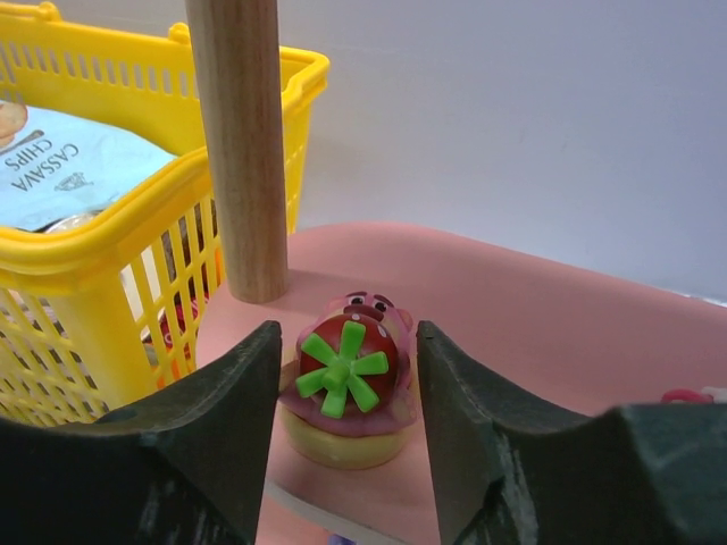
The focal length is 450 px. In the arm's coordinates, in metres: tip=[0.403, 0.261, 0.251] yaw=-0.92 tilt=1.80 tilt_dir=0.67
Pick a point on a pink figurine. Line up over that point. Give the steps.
Pink figurine: pixel (347, 379)
Spot straight below the gripper: (348, 333)
Offset right in the picture ≈ 0.000 m
Offset up in the picture ≈ -0.025 m
Picture right, in the arm's axes = (cos(yaw), sin(yaw)) = (cos(-0.92), sin(-0.92)) = (0.606, -0.796)
Picture up, in the arm's axes = (-sin(yaw), cos(yaw)) = (0.796, 0.606)
Move = offset right × picture right + offset up × picture up = 0.000 × (0.606, -0.796) + (-0.025) × (0.796, 0.606) = (-0.020, -0.015) m
New position = tip + move = (0.403, 0.261) + (-0.020, -0.015) = (0.383, 0.246) m
Distance to move = √((-0.020)² + (-0.015)²) = 0.025 m
Already lined up (within 0.02 m)? 0.025 ≥ 0.02, so no
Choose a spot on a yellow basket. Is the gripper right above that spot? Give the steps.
Yellow basket: pixel (126, 262)
Spot straight below the gripper: (348, 333)
Offset right in the picture ≈ -0.097 m
Offset up in the picture ≈ 0.049 m
Picture right, in the arm's axes = (cos(yaw), sin(yaw)) = (cos(-0.92), sin(-0.92)) = (0.606, -0.796)
Picture up, in the arm's axes = (-sin(yaw), cos(yaw)) = (0.796, 0.606)
Move = offset right × picture right + offset up × picture up = -0.097 × (0.606, -0.796) + 0.049 × (0.796, 0.606) = (-0.020, 0.107) m
New position = tip + move = (0.403, 0.261) + (-0.020, 0.107) = (0.383, 0.368) m
Distance to move = √((-0.020)² + 0.107²) = 0.109 m
Lined up (within 0.02 m)? 0.109 ≥ 0.02, so no
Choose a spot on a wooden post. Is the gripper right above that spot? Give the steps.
Wooden post: pixel (239, 147)
Spot straight below the gripper: (348, 333)
Offset right in the picture ≈ -0.045 m
Offset up in the picture ≈ 0.053 m
Picture right, in the arm's axes = (cos(yaw), sin(yaw)) = (cos(-0.92), sin(-0.92)) = (0.606, -0.796)
Picture up, in the arm's axes = (-sin(yaw), cos(yaw)) = (0.796, 0.606)
Move = offset right × picture right + offset up × picture up = -0.045 × (0.606, -0.796) + 0.053 × (0.796, 0.606) = (0.015, 0.068) m
New position = tip + move = (0.403, 0.261) + (0.015, 0.068) = (0.418, 0.329) m
Distance to move = √(0.015² + 0.068²) = 0.070 m
Lined up (within 0.02 m)? 0.070 ≥ 0.02, so no
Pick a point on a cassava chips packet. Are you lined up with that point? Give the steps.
Cassava chips packet: pixel (57, 172)
Spot straight below the gripper: (348, 333)
Offset right in the picture ≈ -0.267 m
Offset up in the picture ≈ 0.266 m
Picture right, in the arm's axes = (cos(yaw), sin(yaw)) = (cos(-0.92), sin(-0.92)) = (0.606, -0.796)
Picture up, in the arm's axes = (-sin(yaw), cos(yaw)) = (0.796, 0.606)
Move = offset right × picture right + offset up × picture up = -0.267 × (0.606, -0.796) + 0.266 × (0.796, 0.606) = (0.050, 0.374) m
New position = tip + move = (0.403, 0.261) + (0.050, 0.374) = (0.453, 0.635) m
Distance to move = √(0.050² + 0.374²) = 0.377 m
Lined up (within 0.02 m)? 0.377 ≥ 0.02, so no
